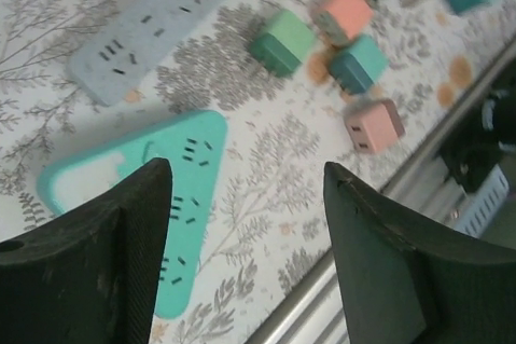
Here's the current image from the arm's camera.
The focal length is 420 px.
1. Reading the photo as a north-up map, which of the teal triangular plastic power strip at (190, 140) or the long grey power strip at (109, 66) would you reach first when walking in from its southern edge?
The teal triangular plastic power strip
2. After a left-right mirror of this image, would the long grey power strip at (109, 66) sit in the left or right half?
Right
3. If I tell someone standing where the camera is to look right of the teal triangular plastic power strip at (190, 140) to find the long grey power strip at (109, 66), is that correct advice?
No
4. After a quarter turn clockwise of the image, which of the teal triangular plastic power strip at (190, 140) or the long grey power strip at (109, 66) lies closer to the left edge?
The teal triangular plastic power strip
